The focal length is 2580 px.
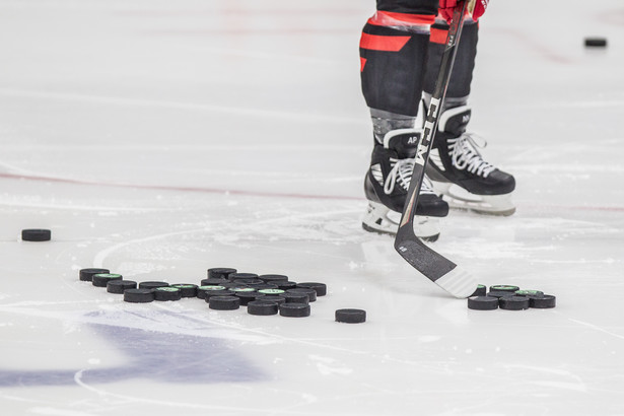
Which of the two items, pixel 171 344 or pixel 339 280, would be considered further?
pixel 339 280

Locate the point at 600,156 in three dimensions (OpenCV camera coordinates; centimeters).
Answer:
(93, -17, 834)

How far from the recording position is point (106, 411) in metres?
3.30

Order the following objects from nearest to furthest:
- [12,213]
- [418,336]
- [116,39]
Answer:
[418,336]
[12,213]
[116,39]

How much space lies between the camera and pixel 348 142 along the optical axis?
8867 millimetres

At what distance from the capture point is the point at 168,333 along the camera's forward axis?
13.6 feet

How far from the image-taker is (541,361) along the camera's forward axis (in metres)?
3.86

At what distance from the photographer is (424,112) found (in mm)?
6754

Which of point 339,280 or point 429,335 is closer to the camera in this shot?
point 429,335

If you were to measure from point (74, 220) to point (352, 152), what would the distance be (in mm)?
2317

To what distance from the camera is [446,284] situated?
4.79m

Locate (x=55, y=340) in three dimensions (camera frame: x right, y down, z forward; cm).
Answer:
(-40, 21, 402)

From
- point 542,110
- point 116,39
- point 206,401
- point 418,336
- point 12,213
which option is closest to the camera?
point 206,401

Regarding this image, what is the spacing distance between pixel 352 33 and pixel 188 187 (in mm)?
8101

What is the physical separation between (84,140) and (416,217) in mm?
3055

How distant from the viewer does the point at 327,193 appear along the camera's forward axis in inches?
288

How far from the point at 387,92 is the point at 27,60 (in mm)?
6610

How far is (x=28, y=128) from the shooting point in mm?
9133

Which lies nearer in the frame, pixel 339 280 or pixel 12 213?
pixel 339 280

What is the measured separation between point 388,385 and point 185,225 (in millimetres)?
2710

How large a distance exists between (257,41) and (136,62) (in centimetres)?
235

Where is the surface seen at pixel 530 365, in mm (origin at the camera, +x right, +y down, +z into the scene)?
(323, 233, 3811)

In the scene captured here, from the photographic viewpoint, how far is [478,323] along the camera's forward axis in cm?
437
